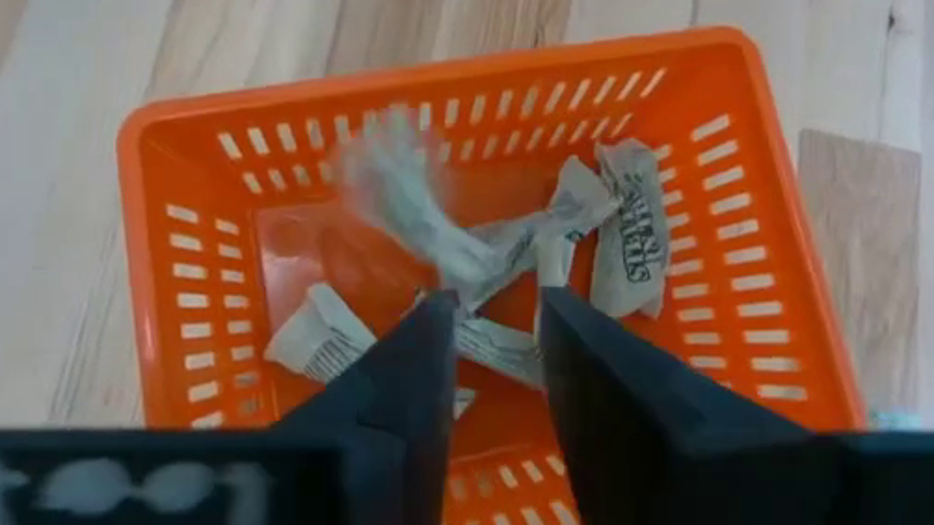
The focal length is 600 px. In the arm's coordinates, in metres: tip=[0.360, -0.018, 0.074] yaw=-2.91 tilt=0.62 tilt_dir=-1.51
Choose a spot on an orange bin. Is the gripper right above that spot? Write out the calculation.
Orange bin: at (445, 77)
Where the gripper would land: (454, 340)
Offset right in the picture: about -0.009 m
Offset up in the picture: about 0.057 m
Picture right, in the arm's axes = (cos(yaw), sin(yaw)) = (cos(-2.91), sin(-2.91)) = (-0.973, -0.230)
Picture up, in the arm's axes = (-sin(yaw), cos(yaw)) = (0.230, -0.973)
Move = offset right * picture right + offset up * picture up = -0.009 * (-0.973, -0.230) + 0.057 * (0.230, -0.973) = (0.022, -0.053) m
Target = tip + move = (0.360, -0.018) + (0.022, -0.053) = (0.382, -0.071) m
Length of the move = sqrt(0.022^2 + (-0.053)^2) = 0.057 m
Lined up (within 0.02 m)? 0.057 >= 0.02, so no
